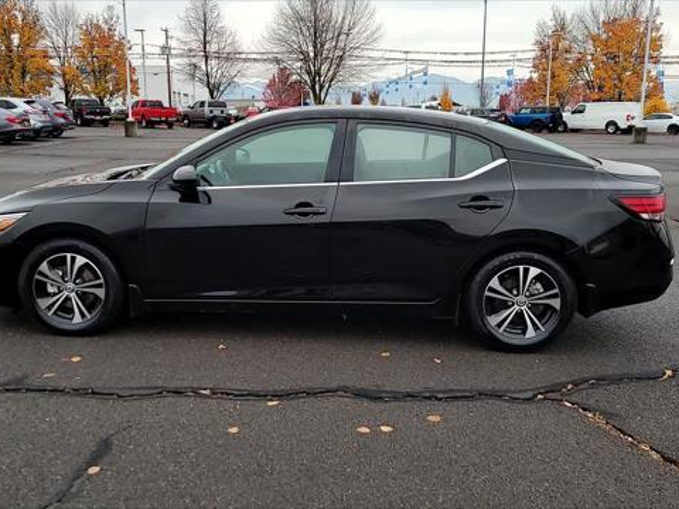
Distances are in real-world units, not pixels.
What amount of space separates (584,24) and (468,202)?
226 ft

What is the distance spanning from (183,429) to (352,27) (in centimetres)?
5988

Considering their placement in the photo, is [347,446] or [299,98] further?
[299,98]

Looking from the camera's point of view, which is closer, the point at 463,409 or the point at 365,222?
the point at 463,409

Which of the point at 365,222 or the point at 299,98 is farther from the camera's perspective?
the point at 299,98

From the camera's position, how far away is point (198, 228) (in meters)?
4.74

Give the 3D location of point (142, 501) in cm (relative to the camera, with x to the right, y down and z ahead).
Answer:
(-81, 101, 294)

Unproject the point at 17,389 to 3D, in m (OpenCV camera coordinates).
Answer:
(-1.83, 0.77, 4.04)

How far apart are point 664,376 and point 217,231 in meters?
2.91

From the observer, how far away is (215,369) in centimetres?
441

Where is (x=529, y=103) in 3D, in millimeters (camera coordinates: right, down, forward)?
(19178, -15226, 74935)

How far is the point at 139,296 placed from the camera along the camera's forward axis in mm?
4851

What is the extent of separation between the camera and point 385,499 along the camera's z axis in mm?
3022

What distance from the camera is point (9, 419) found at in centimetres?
365

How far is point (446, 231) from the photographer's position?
4724 millimetres

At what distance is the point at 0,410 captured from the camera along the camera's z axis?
3750mm

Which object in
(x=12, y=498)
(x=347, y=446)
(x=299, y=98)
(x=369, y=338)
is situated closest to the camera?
(x=12, y=498)

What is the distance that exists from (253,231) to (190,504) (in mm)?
2127

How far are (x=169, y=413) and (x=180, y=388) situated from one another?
1.15 ft

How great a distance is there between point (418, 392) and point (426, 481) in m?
1.01

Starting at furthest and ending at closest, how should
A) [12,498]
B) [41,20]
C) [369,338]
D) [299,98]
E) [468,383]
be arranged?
1. [299,98]
2. [41,20]
3. [369,338]
4. [468,383]
5. [12,498]

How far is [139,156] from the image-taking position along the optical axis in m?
22.5

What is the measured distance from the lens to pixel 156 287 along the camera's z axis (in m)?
4.84
